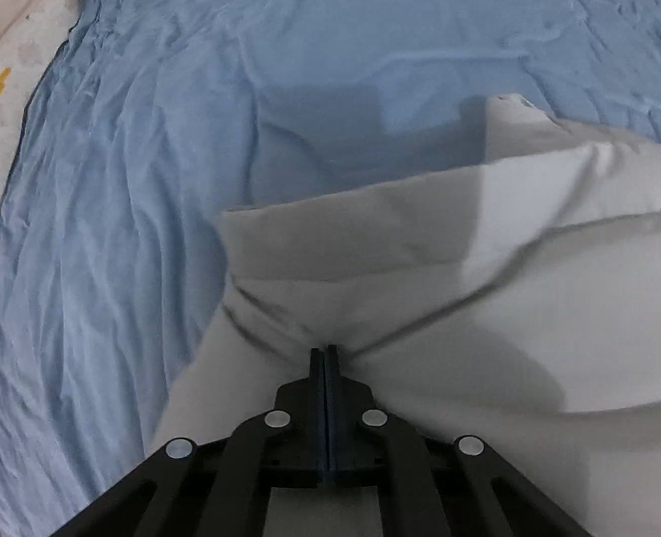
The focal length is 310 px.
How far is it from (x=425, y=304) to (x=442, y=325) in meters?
0.011

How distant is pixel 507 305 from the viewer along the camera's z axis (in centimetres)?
11.3

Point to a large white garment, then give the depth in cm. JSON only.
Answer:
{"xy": [518, 314], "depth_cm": 11.1}

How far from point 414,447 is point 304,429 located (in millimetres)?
31

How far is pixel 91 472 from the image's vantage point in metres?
0.154

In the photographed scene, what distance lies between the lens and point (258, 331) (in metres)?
0.132

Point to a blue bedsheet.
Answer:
[115, 213]

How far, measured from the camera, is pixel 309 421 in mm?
81

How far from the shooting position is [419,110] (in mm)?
163

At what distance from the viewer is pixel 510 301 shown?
113 mm

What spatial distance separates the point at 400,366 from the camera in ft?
0.386

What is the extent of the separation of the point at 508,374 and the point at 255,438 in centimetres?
9.9

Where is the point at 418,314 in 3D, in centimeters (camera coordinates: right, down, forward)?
(3.5, 1.8, 11.9)

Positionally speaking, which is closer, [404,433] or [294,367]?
[404,433]

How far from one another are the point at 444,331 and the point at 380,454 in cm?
6.2

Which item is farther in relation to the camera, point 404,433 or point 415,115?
point 415,115

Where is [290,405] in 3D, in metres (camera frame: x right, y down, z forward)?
(-0.012, 0.042, 0.089)

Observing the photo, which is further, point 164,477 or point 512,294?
point 512,294

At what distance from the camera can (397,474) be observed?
0.190 feet
